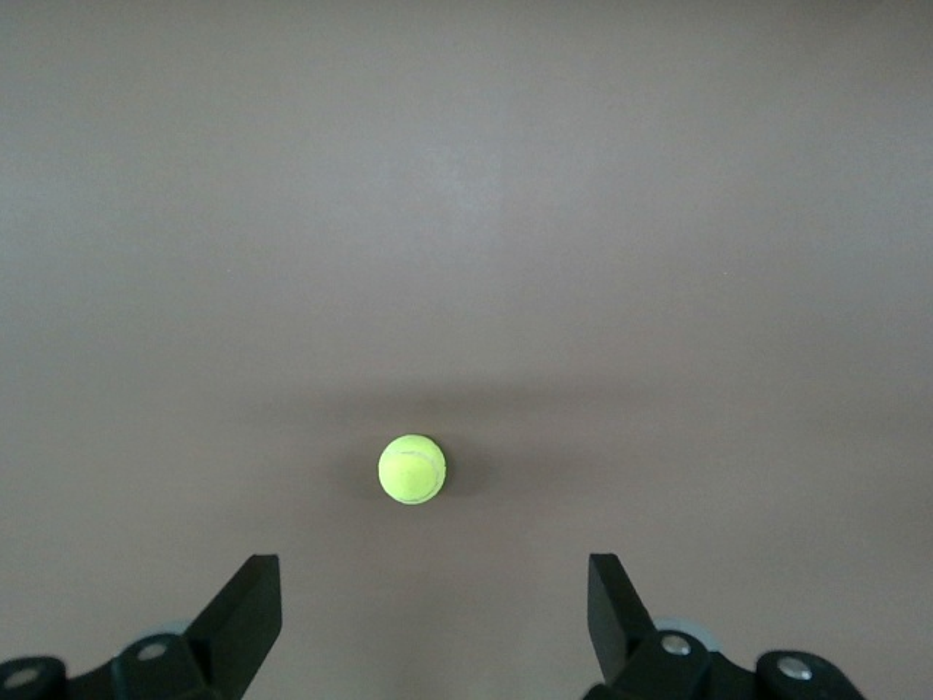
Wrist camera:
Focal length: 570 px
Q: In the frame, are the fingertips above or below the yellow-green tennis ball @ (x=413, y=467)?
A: below
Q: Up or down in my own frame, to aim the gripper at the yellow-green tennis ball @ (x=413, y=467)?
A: down
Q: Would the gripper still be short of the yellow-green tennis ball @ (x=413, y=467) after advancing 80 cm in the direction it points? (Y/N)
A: N
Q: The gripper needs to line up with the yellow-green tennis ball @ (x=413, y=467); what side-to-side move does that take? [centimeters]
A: left: 4.6 cm
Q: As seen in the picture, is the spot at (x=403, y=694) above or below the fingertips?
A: below
